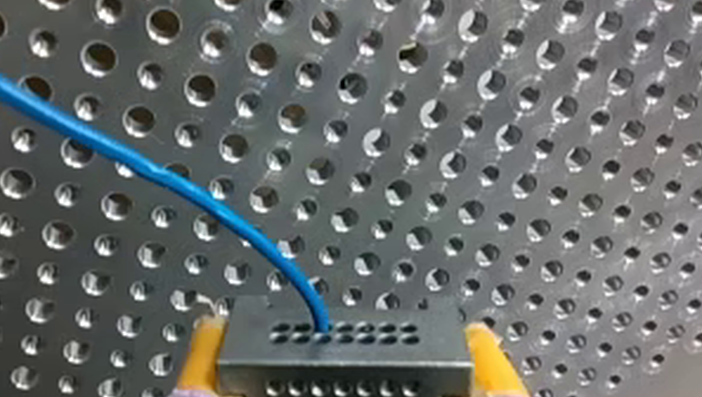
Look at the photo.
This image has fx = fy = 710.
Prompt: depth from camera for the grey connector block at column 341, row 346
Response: 11.4cm

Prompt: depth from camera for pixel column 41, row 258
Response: 21.8cm

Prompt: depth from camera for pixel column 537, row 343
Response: 28.1cm

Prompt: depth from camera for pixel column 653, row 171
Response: 25.6cm

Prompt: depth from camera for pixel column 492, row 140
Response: 23.5cm

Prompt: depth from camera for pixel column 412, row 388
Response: 11.4cm

